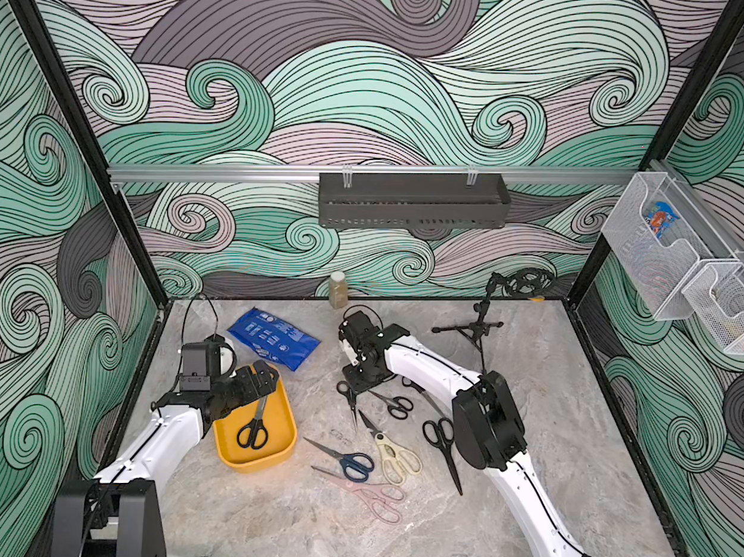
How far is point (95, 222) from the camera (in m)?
0.97
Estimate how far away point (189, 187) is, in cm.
101.7
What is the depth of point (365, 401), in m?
1.03
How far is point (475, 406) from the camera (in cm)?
63.0
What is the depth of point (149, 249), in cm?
116.4
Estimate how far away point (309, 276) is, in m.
1.21
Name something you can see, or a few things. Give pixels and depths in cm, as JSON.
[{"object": "blue snack packet", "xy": [275, 339], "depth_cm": 110.6}, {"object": "pink handled scissors", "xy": [382, 498], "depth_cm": 87.1}, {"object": "cream kitchen shears", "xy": [396, 460], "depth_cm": 92.0}, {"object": "black mini tripod", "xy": [477, 329], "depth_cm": 107.6}, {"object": "blue handled scissors", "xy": [356, 466], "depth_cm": 91.1}, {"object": "small beige bottle", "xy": [339, 289], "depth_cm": 115.9}]
